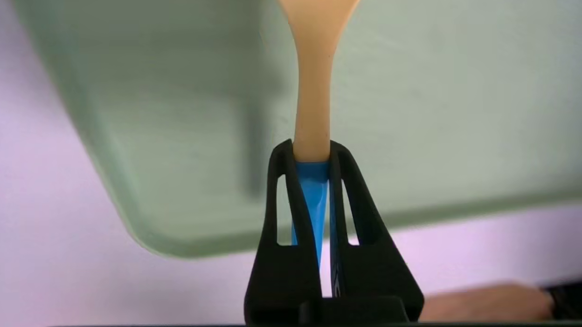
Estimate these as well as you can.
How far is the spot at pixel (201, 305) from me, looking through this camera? 0.249 m
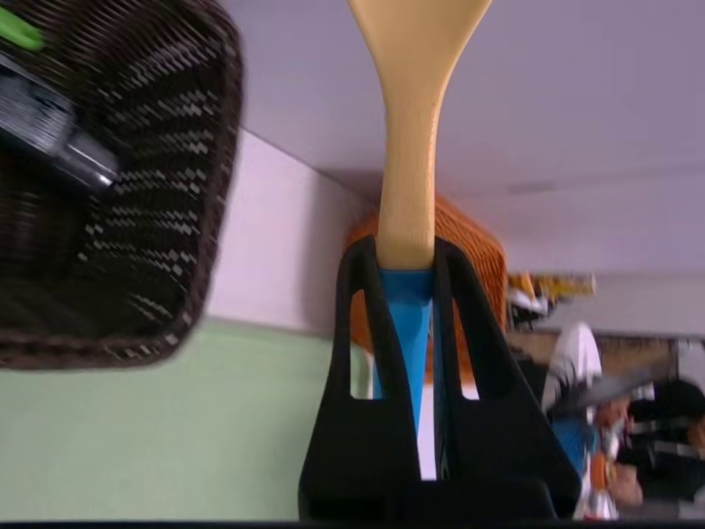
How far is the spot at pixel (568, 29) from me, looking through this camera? 0.247 m
